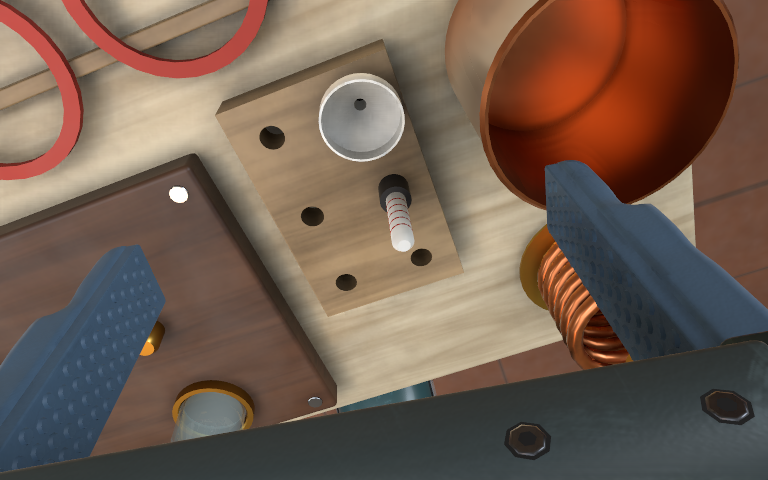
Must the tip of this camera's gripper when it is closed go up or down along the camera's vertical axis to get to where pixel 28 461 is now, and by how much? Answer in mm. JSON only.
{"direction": "down", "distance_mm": 40}

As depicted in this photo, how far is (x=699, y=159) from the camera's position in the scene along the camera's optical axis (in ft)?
3.79

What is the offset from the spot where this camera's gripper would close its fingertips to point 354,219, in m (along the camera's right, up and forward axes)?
(-0.005, 0.010, 0.143)

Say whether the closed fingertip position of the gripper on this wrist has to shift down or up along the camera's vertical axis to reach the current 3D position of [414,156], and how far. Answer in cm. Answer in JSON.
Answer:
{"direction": "up", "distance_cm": 4.1}

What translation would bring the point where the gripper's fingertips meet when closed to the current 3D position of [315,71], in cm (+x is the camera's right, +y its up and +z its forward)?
(-2.2, 7.8, 10.7)

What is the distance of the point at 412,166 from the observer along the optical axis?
281 millimetres

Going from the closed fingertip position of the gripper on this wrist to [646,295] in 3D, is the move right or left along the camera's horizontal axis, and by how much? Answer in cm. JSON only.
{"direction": "right", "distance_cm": 5.6}

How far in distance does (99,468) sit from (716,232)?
1440 mm

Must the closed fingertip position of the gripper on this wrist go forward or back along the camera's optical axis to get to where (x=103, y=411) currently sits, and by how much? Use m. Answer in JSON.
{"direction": "back", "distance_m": 0.033}

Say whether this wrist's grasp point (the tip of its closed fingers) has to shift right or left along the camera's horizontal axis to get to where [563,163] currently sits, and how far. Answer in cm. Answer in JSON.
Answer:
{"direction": "right", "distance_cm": 5.7}

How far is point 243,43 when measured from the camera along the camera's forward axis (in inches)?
9.78

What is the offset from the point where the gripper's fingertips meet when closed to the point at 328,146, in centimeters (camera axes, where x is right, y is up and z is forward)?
(-1.5, 4.1, 9.5)

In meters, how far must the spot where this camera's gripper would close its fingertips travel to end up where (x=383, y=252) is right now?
0.16

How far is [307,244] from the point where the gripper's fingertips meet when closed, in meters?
0.15

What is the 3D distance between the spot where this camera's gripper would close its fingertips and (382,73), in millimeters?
127

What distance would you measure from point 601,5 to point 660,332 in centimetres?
21.9

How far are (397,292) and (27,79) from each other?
21.5 cm

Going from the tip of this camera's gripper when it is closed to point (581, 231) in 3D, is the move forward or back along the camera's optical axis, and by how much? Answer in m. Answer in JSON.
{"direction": "back", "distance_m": 0.030}

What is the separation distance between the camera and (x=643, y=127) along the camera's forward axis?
0.24 meters

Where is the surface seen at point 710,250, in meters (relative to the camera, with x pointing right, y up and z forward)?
(0.767, -0.025, 1.290)
